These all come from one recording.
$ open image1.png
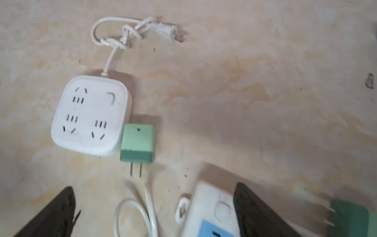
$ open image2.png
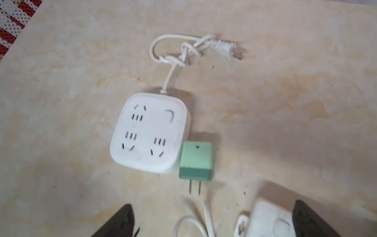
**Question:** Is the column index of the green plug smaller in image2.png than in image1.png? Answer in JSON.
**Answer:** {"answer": "no"}

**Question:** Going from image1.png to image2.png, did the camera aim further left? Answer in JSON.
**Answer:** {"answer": "yes"}

